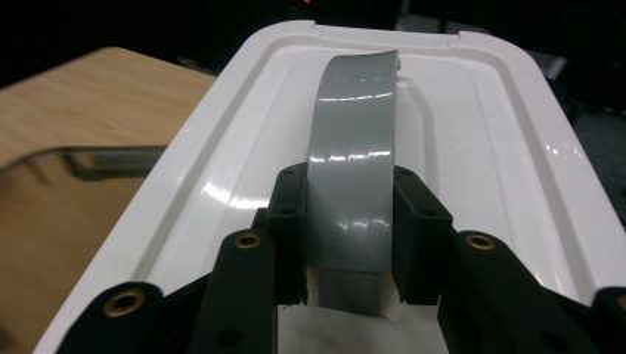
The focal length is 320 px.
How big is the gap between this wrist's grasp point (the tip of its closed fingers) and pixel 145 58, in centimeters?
64.0

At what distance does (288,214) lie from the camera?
0.239 ft

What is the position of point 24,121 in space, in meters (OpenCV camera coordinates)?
(-0.408, -0.078, 0.452)

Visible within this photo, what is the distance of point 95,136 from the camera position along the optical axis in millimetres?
437

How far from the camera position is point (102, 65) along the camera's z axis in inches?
22.80

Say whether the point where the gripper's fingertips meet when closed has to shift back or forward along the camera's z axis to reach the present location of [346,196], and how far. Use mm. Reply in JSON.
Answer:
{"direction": "back", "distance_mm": 20}

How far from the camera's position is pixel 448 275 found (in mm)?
71

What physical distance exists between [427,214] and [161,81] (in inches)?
22.80

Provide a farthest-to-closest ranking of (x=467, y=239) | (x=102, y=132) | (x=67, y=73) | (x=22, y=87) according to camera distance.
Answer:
(x=67, y=73) > (x=22, y=87) > (x=102, y=132) > (x=467, y=239)

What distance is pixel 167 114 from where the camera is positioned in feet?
1.581

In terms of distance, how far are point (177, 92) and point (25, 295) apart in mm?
349

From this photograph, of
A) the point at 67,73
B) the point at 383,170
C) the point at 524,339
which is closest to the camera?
the point at 524,339

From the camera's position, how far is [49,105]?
48.2 cm

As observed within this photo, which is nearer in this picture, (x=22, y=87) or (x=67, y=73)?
(x=22, y=87)

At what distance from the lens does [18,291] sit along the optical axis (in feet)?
0.929

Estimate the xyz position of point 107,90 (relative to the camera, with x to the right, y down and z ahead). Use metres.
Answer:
(-0.336, -0.141, 0.521)

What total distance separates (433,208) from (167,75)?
1.958 ft

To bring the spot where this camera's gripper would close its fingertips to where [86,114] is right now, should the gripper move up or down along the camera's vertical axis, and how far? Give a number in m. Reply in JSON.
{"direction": "up", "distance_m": 0.099}

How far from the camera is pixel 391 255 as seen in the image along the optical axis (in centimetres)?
8.7

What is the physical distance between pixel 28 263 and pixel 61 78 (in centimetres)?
37.6

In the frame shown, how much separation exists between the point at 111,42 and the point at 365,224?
95.1 cm

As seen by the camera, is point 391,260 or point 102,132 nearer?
point 391,260

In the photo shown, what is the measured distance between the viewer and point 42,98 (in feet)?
1.626

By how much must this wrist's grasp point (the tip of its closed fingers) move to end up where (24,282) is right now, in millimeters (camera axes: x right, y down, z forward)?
(-270, 90, 177)

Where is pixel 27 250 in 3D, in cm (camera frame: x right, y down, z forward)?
(-27.9, 7.2, 31.2)

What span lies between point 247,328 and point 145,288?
2.4 cm

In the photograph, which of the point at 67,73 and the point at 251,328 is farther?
the point at 67,73
